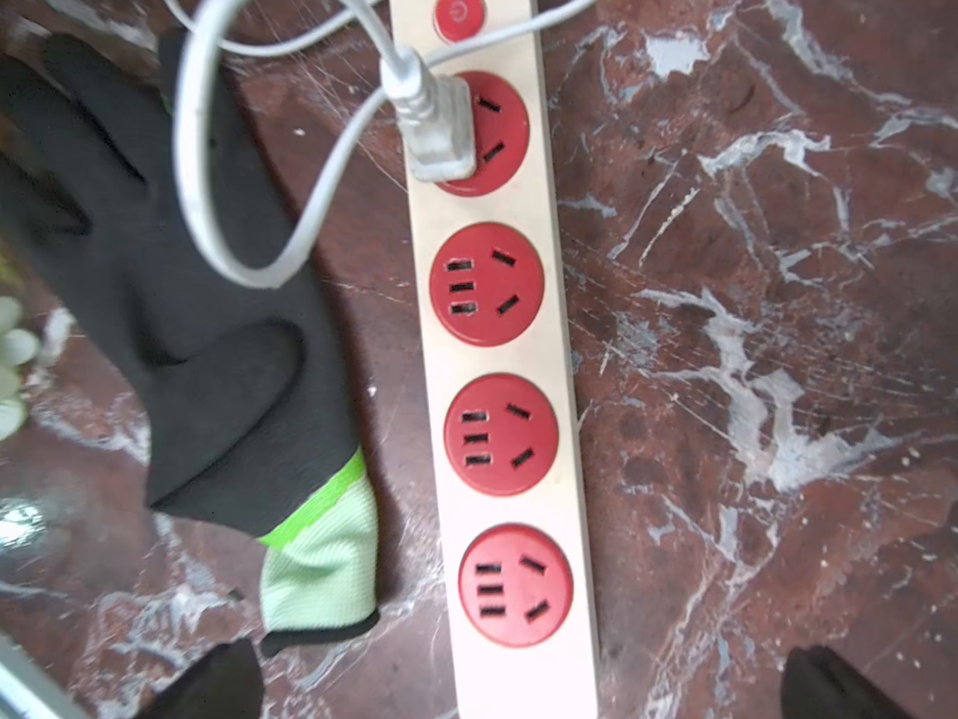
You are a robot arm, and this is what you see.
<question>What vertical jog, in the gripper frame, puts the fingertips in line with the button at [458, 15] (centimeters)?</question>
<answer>Up 10 cm</answer>
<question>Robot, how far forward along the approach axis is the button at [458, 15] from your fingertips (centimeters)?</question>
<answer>About 14 cm</answer>
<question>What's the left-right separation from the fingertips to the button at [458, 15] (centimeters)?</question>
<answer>Left 2 cm</answer>
